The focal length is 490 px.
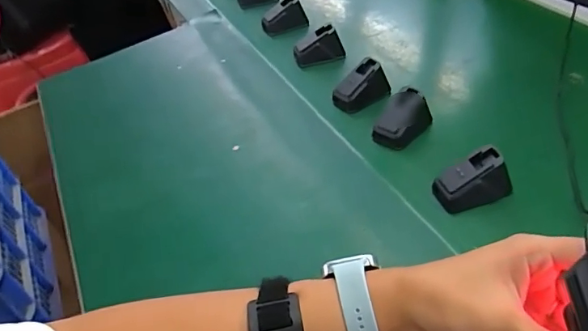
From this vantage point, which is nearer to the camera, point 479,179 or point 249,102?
point 479,179

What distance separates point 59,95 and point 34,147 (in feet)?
1.266

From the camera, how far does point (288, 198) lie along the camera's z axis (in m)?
0.492

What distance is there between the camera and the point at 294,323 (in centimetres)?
32.0

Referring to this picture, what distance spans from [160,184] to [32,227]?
52.6 centimetres

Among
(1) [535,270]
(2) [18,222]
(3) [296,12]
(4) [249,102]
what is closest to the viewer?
(1) [535,270]

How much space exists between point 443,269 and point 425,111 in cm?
25.8

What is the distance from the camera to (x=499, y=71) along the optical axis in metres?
0.631

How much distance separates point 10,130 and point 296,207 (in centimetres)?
78.6

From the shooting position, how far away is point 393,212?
17.64 inches

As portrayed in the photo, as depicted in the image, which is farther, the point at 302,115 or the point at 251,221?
the point at 302,115

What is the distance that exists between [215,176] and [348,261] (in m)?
0.232

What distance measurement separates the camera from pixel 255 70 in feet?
2.259

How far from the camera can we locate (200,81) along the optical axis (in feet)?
2.287

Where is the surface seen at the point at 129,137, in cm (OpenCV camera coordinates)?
(-20.3, -3.4, 62.9)

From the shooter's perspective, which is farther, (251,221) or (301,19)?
(301,19)

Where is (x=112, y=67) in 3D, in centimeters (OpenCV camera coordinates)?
(-27.0, -14.6, 76.2)

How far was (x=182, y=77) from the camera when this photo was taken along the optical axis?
2.330 feet

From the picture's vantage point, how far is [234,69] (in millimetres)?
701

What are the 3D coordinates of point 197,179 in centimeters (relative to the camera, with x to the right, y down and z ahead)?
(-10.2, 1.5, 53.7)

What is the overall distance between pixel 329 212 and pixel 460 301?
7.59 inches

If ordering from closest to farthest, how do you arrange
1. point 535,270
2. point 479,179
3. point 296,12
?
1. point 535,270
2. point 479,179
3. point 296,12

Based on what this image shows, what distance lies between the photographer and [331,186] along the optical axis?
49.4cm
